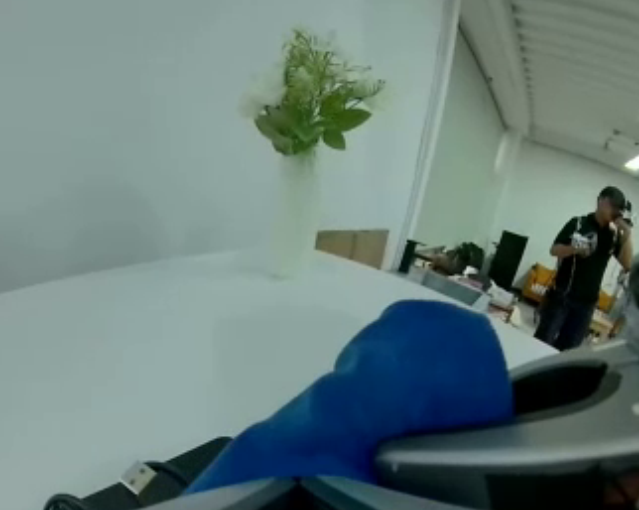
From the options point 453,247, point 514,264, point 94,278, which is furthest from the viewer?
point 514,264

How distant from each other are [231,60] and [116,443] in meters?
0.729

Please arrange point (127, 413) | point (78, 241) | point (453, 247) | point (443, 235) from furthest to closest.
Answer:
point (453, 247), point (443, 235), point (78, 241), point (127, 413)

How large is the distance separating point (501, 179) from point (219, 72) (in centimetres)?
475.1

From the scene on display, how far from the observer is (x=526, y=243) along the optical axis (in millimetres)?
3773

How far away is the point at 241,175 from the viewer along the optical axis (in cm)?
71.2

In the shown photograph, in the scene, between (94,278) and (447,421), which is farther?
(94,278)

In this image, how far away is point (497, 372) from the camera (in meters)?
0.095

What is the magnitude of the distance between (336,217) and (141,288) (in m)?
0.809

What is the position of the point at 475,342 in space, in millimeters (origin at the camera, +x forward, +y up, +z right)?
(102, -30, 58)

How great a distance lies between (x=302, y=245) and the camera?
42.9 centimetres

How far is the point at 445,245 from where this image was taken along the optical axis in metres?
2.910

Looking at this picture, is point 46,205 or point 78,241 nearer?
point 46,205

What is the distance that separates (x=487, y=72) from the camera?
8.513 feet

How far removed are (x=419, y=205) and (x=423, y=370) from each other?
1.619 metres

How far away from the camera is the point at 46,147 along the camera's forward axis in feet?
1.251

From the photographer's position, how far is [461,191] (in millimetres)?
2824

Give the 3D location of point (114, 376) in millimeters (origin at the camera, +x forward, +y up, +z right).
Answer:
(177, -84, -152)

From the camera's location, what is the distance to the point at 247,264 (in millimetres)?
474

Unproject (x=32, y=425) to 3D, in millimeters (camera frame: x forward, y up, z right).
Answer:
(116, -96, -177)

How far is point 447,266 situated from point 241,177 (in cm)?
286.5

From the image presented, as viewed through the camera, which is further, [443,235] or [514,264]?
[514,264]

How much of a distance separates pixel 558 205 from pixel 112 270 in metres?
5.130
